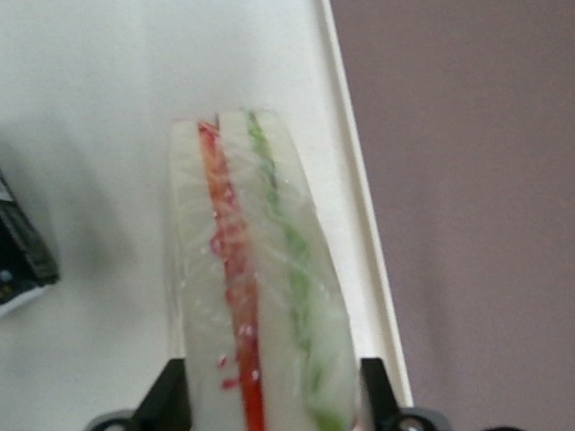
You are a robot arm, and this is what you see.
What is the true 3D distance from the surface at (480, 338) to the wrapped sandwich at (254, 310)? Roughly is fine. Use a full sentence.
The vector from the surface at (480, 338) to the wrapped sandwich at (254, 310) has a length of 6 inches.
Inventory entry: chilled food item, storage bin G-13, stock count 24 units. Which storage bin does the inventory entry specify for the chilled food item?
The inventory entry specifies storage bin G-13.
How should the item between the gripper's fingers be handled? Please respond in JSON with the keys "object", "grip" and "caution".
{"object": "wrapped sandwich", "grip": "gentle and even pressure on both sides", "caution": "avoid squeezing out the filling or tearing the clear wrapping"}
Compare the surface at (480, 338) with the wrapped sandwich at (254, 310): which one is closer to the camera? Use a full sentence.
In this photo, of the surface at (480, 338) and the wrapped sandwich at (254, 310), the one closer to the camera is the wrapped sandwich at (254, 310).
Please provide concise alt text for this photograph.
A layered sandwich with red and green fillings in clear wrapping lies between two black gripper fingers above a white surface.
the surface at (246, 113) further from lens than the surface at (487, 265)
no
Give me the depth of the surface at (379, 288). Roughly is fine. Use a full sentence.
The picture puts the surface at (379, 288) at a depth of 9 inches.
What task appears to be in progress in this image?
The gripper appears to be picking up or setting down a wrapped sandwich.
